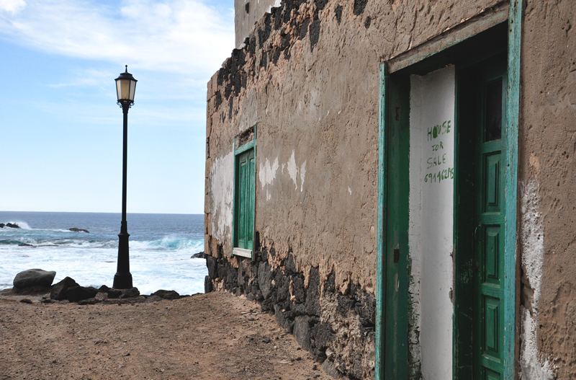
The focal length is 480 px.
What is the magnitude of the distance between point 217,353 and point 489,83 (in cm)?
308

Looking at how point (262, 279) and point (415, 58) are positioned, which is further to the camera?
point (262, 279)

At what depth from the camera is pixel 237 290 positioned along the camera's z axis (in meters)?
6.11

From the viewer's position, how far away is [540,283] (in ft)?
5.90

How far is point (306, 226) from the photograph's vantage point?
4.06m

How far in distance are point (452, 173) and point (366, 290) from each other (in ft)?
3.13

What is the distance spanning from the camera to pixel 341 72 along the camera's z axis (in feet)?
11.4

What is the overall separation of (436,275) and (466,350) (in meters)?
0.42

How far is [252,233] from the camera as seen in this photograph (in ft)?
18.8

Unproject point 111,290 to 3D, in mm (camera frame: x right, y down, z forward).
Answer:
(-2904, 1651, 8000)

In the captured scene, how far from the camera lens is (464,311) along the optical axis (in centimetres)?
257

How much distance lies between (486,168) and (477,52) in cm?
59

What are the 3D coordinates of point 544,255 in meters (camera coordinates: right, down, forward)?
(0.94, 0.24, 1.78)

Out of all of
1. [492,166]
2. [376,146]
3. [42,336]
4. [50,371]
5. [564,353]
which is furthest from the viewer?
[42,336]

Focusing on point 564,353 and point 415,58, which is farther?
point 415,58

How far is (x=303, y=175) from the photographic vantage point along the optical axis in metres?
4.14

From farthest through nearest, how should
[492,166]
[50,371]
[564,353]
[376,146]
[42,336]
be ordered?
[42,336]
[50,371]
[376,146]
[492,166]
[564,353]

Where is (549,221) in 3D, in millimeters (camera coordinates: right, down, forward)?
(953, 113, 1766)

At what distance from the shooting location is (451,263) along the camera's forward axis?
103 inches

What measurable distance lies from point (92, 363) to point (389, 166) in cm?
300

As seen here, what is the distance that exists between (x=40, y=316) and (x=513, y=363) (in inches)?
217

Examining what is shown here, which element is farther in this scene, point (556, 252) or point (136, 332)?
point (136, 332)

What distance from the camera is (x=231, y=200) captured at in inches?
259
